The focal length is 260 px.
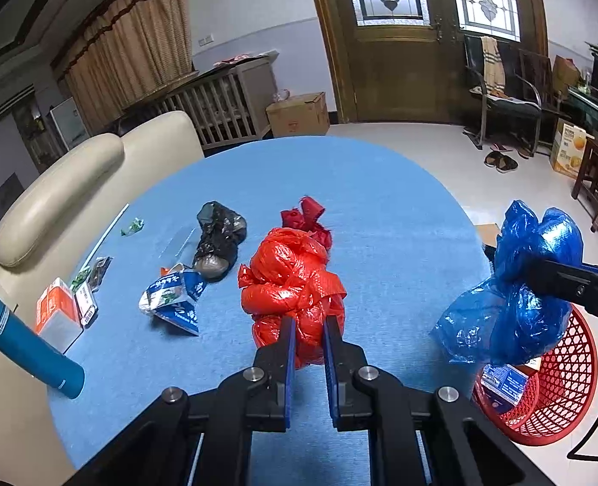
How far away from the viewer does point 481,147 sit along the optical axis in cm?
159.2

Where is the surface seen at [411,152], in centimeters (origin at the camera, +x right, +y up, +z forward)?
(82.0, 67.3, 172.8)

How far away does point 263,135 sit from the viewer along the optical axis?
2.065 m

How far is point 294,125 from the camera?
6.820ft

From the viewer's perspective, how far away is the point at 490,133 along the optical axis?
1.777 m

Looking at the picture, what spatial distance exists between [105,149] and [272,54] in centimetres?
203.6

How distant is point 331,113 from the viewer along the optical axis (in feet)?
7.638

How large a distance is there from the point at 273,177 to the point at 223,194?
0.112m

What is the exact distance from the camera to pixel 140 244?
0.477 m

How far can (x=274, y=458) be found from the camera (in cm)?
17.4

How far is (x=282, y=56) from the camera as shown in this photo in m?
1.995

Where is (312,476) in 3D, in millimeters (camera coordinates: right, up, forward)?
(10, -196, 156)

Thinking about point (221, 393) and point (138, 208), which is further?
point (138, 208)

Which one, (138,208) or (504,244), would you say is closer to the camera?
(504,244)

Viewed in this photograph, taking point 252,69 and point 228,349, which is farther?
point 252,69

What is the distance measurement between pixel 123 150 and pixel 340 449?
0.893 meters

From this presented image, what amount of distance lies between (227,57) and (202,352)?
9.022ft

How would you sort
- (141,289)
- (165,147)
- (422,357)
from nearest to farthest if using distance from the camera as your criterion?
(422,357) → (141,289) → (165,147)

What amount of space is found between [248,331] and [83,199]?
0.635 meters

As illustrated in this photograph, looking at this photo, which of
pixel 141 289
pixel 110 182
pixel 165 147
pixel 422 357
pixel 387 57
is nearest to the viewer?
pixel 422 357

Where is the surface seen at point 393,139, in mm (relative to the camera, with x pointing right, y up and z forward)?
(769, 863, 1944)

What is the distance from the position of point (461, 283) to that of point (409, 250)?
8.0cm

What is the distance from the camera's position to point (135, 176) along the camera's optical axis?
2.292 feet
